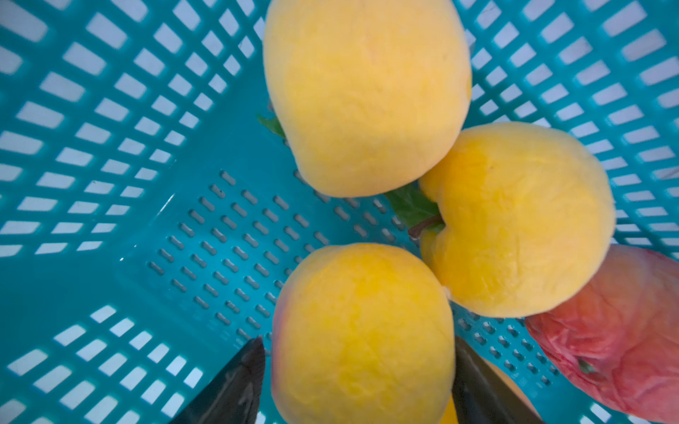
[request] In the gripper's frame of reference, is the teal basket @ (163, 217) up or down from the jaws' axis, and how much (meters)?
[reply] Up by 0.027 meters.
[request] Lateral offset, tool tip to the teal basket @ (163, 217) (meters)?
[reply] Left by 0.103 meters.
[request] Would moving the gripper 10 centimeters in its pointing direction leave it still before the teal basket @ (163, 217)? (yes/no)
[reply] No.
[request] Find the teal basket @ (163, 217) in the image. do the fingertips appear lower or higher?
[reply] Lower.
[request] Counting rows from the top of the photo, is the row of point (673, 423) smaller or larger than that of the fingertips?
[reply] Larger.
